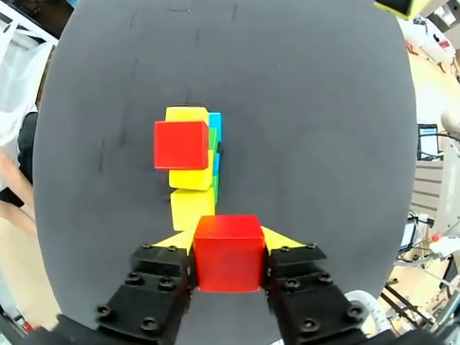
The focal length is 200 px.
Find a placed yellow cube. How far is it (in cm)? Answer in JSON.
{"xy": [175, 114], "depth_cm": 15.0}
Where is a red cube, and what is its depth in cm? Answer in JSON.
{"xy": [179, 140], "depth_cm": 11.8}
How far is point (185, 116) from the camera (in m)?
0.15
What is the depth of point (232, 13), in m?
0.24
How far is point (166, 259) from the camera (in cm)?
7.3
